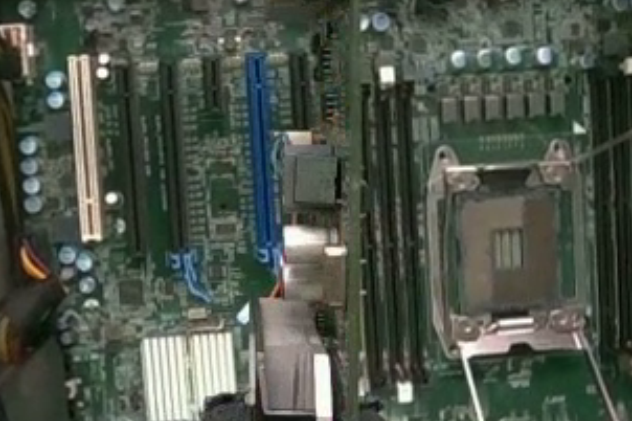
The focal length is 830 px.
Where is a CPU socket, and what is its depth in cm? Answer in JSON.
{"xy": [507, 241], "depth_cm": 39.7}
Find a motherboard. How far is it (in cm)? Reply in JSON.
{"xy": [515, 137], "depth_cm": 39.6}
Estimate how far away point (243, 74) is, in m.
0.390
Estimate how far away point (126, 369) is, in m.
0.395
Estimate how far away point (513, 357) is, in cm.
40.1
